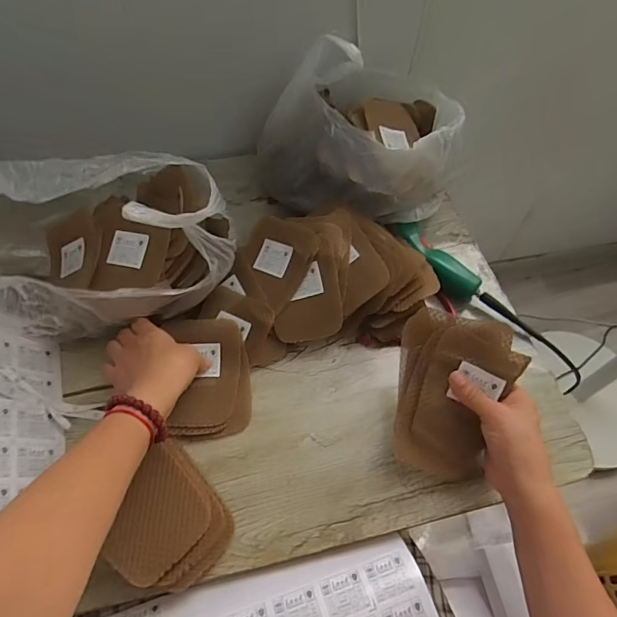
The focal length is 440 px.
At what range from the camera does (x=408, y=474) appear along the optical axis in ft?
1.560

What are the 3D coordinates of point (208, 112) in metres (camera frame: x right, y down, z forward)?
(-0.184, -0.359, 0.815)

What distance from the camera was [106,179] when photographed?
39.6cm

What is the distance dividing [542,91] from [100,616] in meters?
1.981

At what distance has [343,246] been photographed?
1.792ft

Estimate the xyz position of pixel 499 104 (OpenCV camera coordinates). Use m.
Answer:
(0.771, -0.826, 1.796)

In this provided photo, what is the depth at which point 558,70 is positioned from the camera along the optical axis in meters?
1.624

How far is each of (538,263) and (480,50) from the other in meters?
0.935

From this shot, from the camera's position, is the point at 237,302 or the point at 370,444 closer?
the point at 370,444

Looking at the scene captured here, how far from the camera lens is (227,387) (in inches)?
20.22

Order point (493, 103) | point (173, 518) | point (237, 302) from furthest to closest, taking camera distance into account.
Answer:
point (493, 103) → point (237, 302) → point (173, 518)

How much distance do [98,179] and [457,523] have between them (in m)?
0.930

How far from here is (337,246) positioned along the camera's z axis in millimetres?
538

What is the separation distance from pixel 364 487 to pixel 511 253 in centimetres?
181.0

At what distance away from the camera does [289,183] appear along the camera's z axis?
2.093ft

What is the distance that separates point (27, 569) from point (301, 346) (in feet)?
1.147

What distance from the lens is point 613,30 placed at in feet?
4.698

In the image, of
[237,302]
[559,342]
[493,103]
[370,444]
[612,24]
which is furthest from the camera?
[493,103]

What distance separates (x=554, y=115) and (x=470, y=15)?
1.659 feet

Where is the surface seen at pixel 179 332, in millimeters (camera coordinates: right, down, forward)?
(-157, 29, 540)

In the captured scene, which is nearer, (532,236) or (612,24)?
(612,24)

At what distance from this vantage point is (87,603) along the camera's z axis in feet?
1.309

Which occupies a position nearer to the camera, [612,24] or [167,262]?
[167,262]
